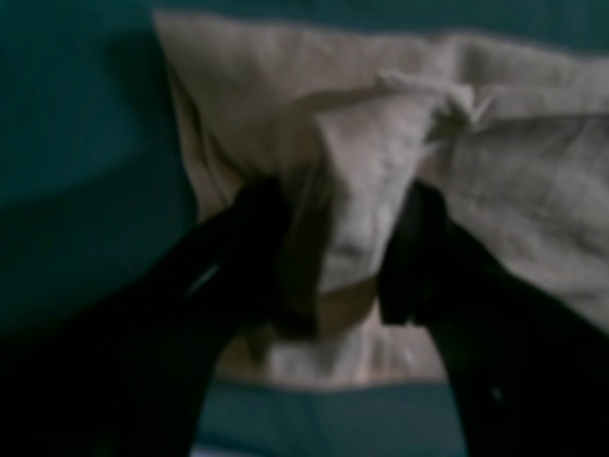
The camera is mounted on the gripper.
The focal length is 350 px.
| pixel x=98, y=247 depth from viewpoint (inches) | 4.1 |
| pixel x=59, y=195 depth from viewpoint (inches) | 4.0 |
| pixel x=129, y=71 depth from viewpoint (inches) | 3.8 |
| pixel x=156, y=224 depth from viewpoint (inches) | 4.2 |
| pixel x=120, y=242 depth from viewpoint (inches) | 4.2 |
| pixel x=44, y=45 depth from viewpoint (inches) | 3.7 |
